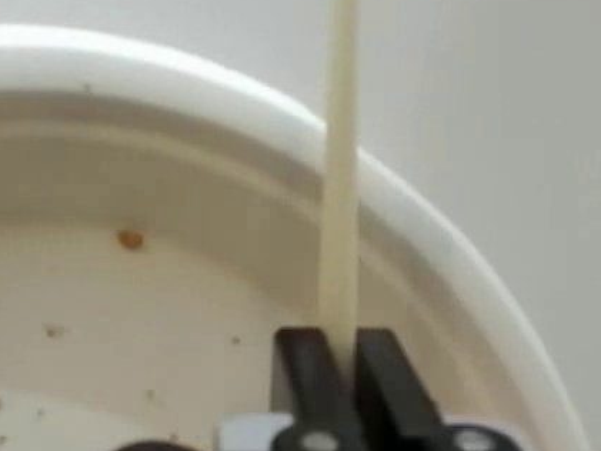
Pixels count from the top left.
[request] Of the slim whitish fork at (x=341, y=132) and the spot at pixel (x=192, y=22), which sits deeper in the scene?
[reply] The spot at pixel (x=192, y=22)
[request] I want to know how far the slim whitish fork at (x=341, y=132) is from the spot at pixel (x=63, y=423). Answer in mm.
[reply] Roughly 70 millimeters
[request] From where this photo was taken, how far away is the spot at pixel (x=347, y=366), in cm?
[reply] Roughly 16.3 centimeters
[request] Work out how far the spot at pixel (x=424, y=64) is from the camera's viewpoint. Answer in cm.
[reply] Roughly 24.0 centimeters
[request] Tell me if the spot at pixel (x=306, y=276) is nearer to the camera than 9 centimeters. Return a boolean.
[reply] False
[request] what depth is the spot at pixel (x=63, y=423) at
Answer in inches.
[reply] Roughly 7.1 inches
